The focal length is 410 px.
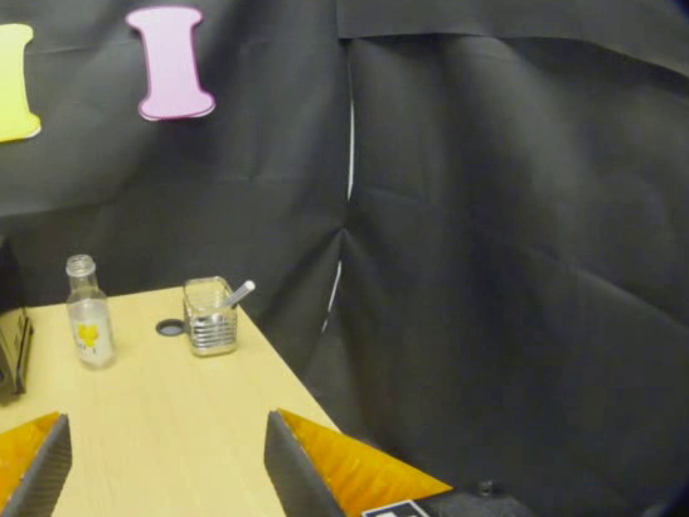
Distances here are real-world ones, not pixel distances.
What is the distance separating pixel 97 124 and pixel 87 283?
422 mm

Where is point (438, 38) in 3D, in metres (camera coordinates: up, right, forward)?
(0.476, 0.249, 0.693)

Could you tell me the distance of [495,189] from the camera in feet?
2.318

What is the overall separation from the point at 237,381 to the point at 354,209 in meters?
0.614

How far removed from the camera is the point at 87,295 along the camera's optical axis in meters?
0.445

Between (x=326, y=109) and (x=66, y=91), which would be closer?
(x=66, y=91)

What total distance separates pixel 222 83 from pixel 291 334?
2.511 feet

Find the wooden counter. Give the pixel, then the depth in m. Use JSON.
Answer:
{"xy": [160, 507], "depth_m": 0.310}

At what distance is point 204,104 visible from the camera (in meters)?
0.759

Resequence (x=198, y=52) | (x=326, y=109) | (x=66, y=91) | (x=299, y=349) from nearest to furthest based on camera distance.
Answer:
(x=66, y=91), (x=198, y=52), (x=326, y=109), (x=299, y=349)

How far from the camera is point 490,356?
0.758 metres

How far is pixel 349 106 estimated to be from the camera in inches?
37.76

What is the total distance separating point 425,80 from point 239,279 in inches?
26.69

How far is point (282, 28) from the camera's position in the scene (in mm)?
804

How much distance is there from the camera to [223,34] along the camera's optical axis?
2.394 ft

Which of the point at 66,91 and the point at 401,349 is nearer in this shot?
the point at 66,91

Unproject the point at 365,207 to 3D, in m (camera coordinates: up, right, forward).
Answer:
(0.137, 0.057, 0.987)

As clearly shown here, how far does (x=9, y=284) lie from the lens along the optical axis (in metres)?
0.429
